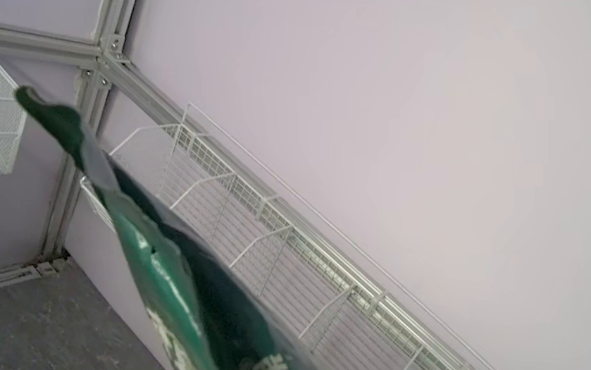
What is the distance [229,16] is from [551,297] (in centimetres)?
53.0

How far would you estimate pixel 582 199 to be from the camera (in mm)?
466

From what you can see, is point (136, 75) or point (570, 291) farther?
point (136, 75)

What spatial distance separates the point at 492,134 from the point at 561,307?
18.7 cm

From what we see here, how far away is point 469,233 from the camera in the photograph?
0.528 m

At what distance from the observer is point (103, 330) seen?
82.9 centimetres

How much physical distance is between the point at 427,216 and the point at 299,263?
7.62 inches

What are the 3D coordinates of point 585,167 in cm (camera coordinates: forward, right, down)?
(46.3, 28.8, -1.5)

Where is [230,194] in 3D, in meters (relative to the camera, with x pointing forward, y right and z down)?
(0.707, -0.093, 0.016)

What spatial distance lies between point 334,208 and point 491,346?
0.246m

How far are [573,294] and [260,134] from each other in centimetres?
42.8

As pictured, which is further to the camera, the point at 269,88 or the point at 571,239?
the point at 269,88

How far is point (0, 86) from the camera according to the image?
23.48 inches

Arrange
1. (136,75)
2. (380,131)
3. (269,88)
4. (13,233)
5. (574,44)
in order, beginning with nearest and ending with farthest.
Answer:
(574,44), (380,131), (269,88), (136,75), (13,233)

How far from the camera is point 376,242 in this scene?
592mm

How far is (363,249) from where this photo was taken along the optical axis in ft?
1.981

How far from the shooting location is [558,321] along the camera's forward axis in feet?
1.594

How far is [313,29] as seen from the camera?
61.6cm

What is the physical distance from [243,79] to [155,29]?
18.7 centimetres

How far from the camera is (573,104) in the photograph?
46.5cm

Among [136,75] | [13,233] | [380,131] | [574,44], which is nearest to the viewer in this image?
[574,44]

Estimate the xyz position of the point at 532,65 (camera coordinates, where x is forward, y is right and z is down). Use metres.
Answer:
(0.481, 0.239, -0.110)
